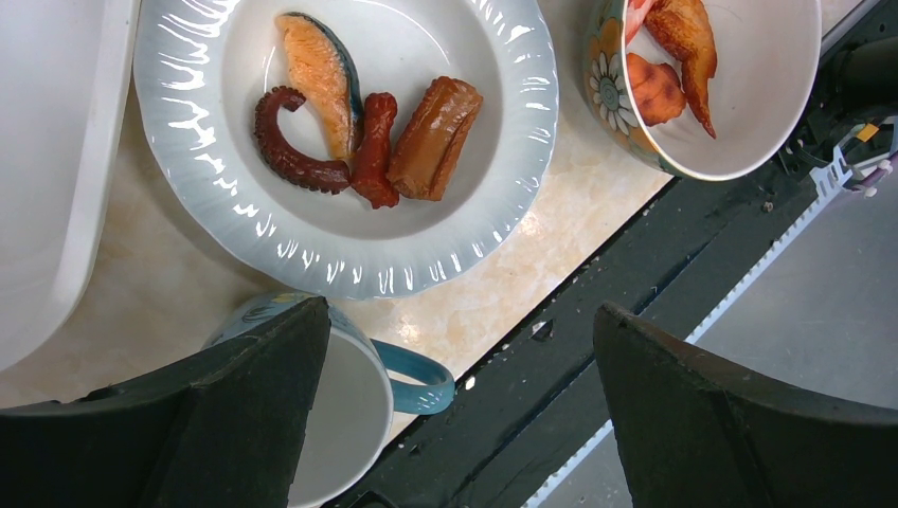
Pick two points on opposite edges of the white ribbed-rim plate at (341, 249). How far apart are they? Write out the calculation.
Physical size ≈ 20.2 cm
Opposite edges: (151, 149), (552, 149)
Size in pixels = 552 - 151 = 401 px
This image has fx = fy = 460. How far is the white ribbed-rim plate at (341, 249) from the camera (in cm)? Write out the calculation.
Distance from the camera = focal length × physical size / size in pixels = 460 × 20.2 / 401 = 23.2 cm
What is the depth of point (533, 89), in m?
0.26
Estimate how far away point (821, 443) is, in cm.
5.6
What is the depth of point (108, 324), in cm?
24.0
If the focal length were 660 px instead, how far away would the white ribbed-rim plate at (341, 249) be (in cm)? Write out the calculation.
Distance from the camera = focal length × physical size / size in pixels = 660 × 20.2 / 401 = 33.2 cm
